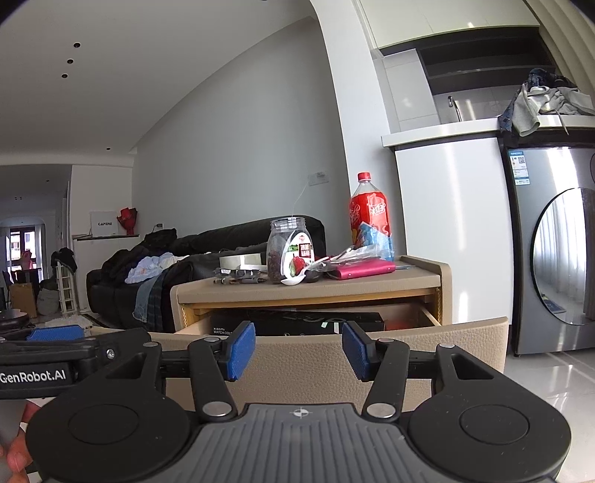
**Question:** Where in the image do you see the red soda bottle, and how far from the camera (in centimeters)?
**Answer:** x=369, y=216, 57.3 centimetres

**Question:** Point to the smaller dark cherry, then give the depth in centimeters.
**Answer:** There isn't a smaller dark cherry in this view.

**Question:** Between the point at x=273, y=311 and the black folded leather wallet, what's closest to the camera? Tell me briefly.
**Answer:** No black folded leather wallet in view, so I can't say.

